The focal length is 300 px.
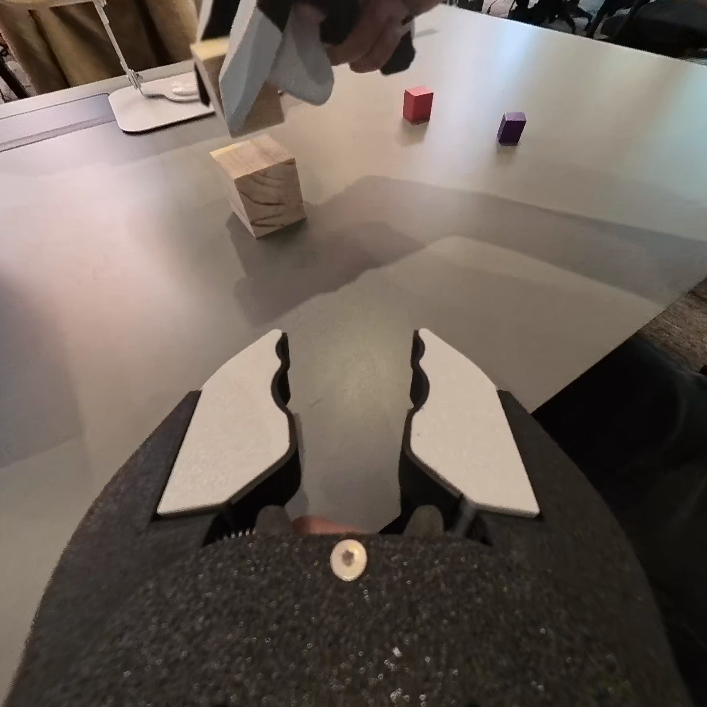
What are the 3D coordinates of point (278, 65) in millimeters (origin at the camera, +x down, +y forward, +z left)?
(-162, 167, 42)

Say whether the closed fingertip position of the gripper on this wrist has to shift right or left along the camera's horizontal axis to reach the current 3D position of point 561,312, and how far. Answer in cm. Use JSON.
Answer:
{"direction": "right", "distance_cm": 14.0}

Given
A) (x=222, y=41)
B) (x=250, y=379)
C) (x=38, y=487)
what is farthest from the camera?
(x=222, y=41)

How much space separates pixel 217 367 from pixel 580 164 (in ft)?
1.240

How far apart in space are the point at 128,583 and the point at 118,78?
0.736 metres

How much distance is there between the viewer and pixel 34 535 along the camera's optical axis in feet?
0.472

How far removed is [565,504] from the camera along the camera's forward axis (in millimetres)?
61

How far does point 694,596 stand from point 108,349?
0.427 m

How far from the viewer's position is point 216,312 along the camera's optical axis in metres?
0.213

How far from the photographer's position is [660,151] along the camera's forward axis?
0.294m

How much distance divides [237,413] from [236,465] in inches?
0.69

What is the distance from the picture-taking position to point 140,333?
20.7 centimetres

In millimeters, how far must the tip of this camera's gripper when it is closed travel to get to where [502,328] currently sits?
111

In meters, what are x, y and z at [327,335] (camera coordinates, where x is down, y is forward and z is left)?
(-0.012, 0.198, 0.017)

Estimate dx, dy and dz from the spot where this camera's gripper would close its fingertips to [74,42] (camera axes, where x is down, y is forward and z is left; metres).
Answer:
(-1.059, 0.876, 0.958)

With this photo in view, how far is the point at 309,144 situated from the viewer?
0.338m

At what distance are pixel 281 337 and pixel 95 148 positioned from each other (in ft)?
1.450

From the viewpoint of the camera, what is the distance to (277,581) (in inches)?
1.83

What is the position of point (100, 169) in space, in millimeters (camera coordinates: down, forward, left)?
(-204, 330, 281)

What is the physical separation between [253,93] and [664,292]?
0.955ft

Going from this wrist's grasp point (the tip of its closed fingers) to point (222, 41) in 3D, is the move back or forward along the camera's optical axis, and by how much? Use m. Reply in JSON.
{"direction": "forward", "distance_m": 0.033}

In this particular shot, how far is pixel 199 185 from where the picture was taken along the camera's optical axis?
304 mm

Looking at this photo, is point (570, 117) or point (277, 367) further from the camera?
point (570, 117)

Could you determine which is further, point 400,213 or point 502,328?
point 400,213

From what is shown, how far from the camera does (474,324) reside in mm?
197

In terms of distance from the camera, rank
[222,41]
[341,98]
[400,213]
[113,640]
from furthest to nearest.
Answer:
[341,98]
[400,213]
[222,41]
[113,640]
